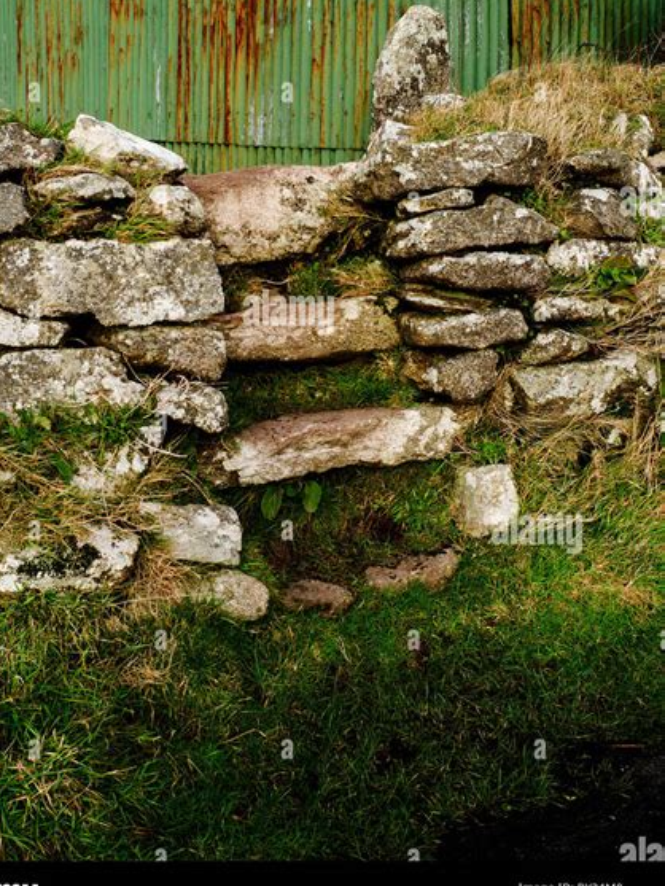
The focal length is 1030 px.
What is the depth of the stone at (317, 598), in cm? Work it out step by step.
Edge pixels: (282, 592), (353, 600)
True size ≈ 35.4 cm
Size in the image = √((353 − 282)² + (600 − 592)²) = 71 px
Distance from the camera = focal length × true size / size in the image = 1030 × 35.4 / 71 = 513.5 cm
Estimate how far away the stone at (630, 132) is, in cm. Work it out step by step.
Edge pixels: (643, 114), (643, 158)
True size ≈ 28.7 cm
Size in the image = 158 − 114 = 44 px
Distance from the camera = focal length × true size / size in the image = 1030 × 28.7 / 44 = 671.8 cm
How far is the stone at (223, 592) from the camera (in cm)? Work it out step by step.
Edge pixels: (191, 581), (266, 614)
True size ≈ 39.0 cm
Size in the image = √((266 − 191)² + (614 − 581)²) = 82 px
Distance from the camera = focal length × true size / size in the image = 1030 × 39.0 / 82 = 489.9 cm
